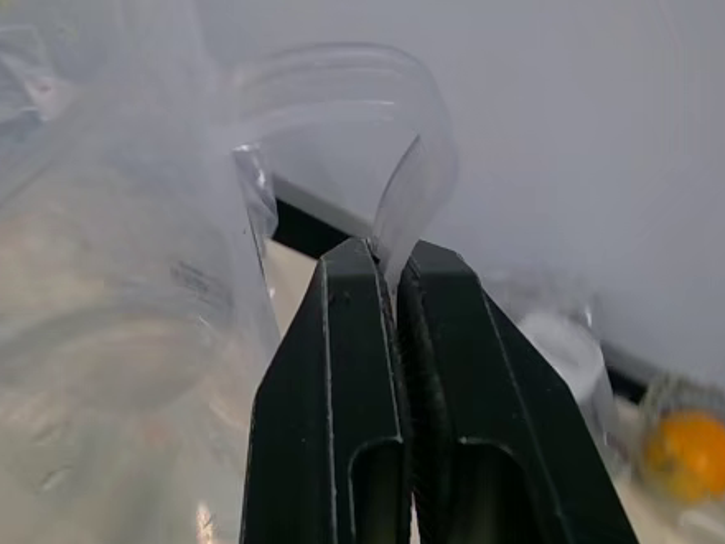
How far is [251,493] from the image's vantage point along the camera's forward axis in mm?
59

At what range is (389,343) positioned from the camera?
0.226ft

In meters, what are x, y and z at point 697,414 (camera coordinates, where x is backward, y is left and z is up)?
(-0.507, -0.247, -0.105)

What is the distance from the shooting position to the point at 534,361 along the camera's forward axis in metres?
0.07

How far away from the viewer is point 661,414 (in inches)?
20.84

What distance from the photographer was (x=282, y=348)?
7.2cm

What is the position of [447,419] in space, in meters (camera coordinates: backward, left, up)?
(-0.063, -0.008, -0.014)

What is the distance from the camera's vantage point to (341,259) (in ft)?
0.26

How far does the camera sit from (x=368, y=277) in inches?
2.90

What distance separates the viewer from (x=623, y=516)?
6.5 centimetres

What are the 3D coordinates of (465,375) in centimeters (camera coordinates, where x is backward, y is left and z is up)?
(-6.6, -1.0, -1.0)

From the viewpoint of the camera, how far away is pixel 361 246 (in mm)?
85
